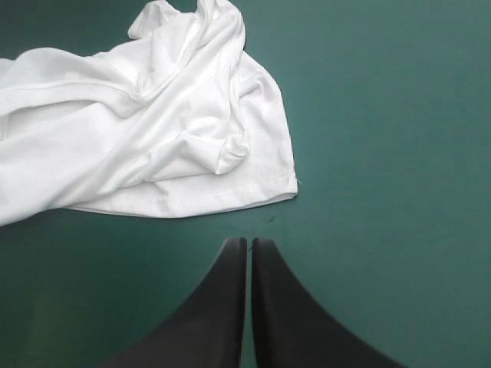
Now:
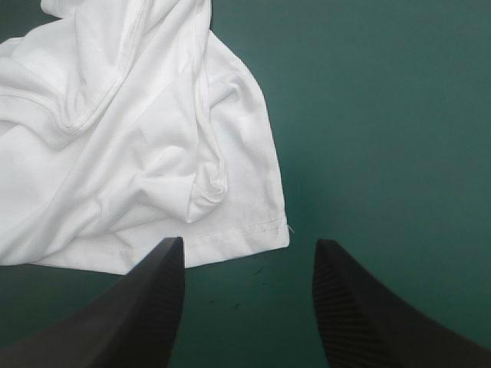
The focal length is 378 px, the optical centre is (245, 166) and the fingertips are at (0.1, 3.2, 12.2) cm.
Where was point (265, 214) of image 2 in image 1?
[278, 171]
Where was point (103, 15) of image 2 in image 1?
[172, 33]
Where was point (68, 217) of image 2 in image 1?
[121, 167]
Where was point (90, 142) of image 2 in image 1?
[149, 111]
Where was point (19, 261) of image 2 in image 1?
[72, 201]
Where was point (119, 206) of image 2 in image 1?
[163, 156]
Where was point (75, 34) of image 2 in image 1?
[150, 45]
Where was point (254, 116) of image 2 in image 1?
[272, 103]
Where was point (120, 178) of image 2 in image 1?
[167, 138]
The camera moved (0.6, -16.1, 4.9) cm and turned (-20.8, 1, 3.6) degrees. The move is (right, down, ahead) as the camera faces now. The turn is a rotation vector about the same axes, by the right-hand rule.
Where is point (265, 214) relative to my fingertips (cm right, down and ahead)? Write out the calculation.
Same point in image 1: (278, 171)
Lens distortion: small
Without the rotation = (278, 171) rotated by (20.8, -1, -3.6) degrees = (269, 26)
Shift in y = 26 - 214 = -188 px
Pixels from centre = 26 - 166 = -140 px
Depth = (focal length * move down - pixels from centre * move ahead) / shift = (378 * (-16.1) - (-140) * 4.9) / (-188) = (-6085.8 - (-686)) / (-188) = -5399.8 / (-188) = 28.7 cm
Right of the camera = (x - centre x) * depth / focal length = (265 - 245) * 28.7 / 378 = 1.5 cm
Down from the camera = (y - centre y) * depth / focal length = (214 - 166) * 28.7 / 378 = 3.6 cm
From the fingertips = (right, down, depth) - fingertips = (1.5, 3.6, 28.7) - (0.1, 3.2, 12.2) = (1.4, 0.4, 16.5) cm
Is that point where the fingertips would close? no
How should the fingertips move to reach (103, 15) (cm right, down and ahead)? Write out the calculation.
Same point in image 1: (172, 33)
Lens distortion: small
Without the rotation = (172, 33) rotated by (20.8, -1, -3.6) degrees = (132, -147)
Shift in y = -147 - 15 = -162 px
Pixels from centre = -147 - 166 = -313 px
Depth = (focal length * move down - pixels from centre * move ahead) / shift = (378 * (-16.1) - (-313) * 4.9) / (-162) = (-6085.8 - (-1533.7)) / (-162) = -4552.1 / (-162) = 28.1 cm
Right of the camera ~ -10.4 cm
Down from the camera ~ -11.1 cm
From the fingertips = (right, down, depth) - fingertips = (-10.4, -11.1, 28.1) - (0.1, 3.2, 12.2) = (-10.5, -14.3, 15.9) cm
Is that point where the fingertips would close? no
